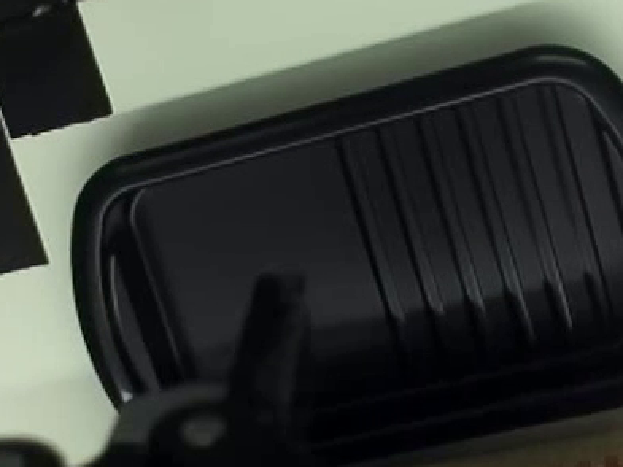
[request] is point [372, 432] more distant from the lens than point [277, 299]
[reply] yes
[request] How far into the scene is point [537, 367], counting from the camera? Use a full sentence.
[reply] The z-distance from the camera to point [537, 367] is 0.506 m.
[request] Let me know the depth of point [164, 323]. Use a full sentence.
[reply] The distance between the lens and point [164, 323] is 0.537 m.
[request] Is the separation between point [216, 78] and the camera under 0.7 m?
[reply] yes
